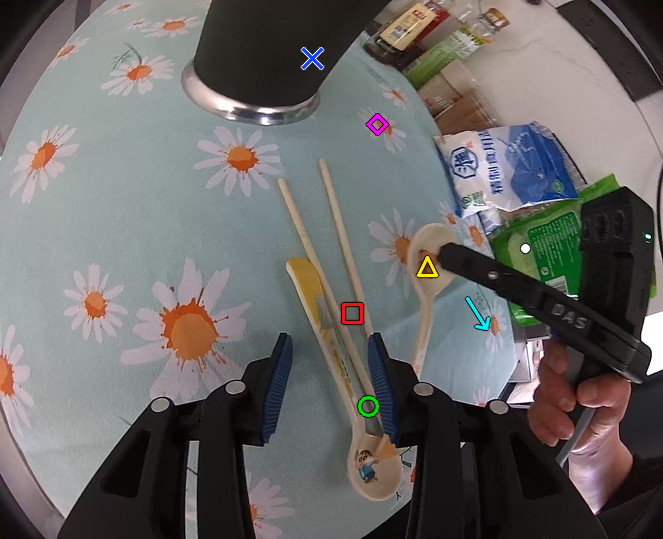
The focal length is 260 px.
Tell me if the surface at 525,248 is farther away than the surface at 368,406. Yes
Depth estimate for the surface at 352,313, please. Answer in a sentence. I'd estimate 15.2 cm.
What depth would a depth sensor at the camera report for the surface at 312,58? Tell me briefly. Around 11.4 cm.
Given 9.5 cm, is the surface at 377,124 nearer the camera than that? No
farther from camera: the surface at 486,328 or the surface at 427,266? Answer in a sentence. I'd go with the surface at 486,328.
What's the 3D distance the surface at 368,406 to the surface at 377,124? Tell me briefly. Around 24.2 cm, point to point.
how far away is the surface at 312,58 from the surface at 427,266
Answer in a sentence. My estimate is 15.5 cm.
